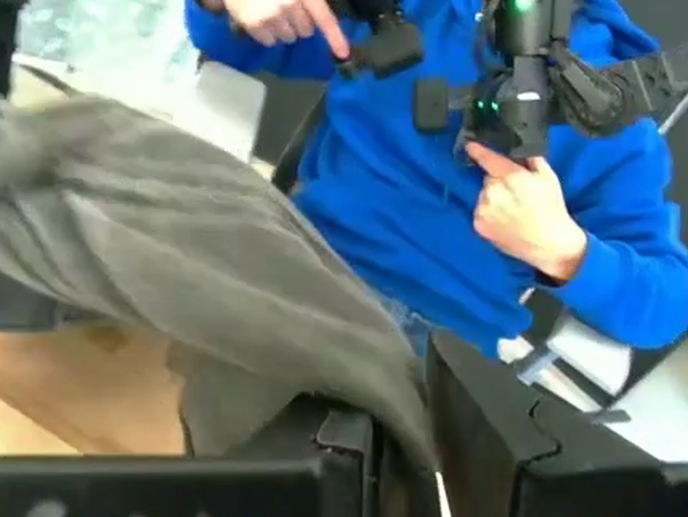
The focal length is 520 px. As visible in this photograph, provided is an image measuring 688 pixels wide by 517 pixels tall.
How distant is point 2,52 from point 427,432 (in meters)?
0.61

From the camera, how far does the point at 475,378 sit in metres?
0.08

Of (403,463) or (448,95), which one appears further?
(448,95)

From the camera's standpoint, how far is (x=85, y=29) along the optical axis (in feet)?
6.88

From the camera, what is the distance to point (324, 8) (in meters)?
0.55

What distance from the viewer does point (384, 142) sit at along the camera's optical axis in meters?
0.67

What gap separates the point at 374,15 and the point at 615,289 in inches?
16.02

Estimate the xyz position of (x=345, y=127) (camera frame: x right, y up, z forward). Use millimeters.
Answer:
(3, 174, 697)

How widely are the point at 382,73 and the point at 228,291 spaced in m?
0.53

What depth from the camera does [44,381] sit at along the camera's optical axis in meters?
0.22

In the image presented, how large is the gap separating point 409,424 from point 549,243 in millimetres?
506

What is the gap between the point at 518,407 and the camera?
0.230 feet

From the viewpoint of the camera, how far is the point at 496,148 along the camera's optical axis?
0.52 metres

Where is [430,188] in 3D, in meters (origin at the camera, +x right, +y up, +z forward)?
(0.109, 0.087, 0.647)

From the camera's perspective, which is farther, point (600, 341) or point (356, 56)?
point (600, 341)

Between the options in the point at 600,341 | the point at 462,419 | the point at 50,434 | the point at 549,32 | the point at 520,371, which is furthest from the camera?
the point at 520,371

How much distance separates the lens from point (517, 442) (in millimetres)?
62
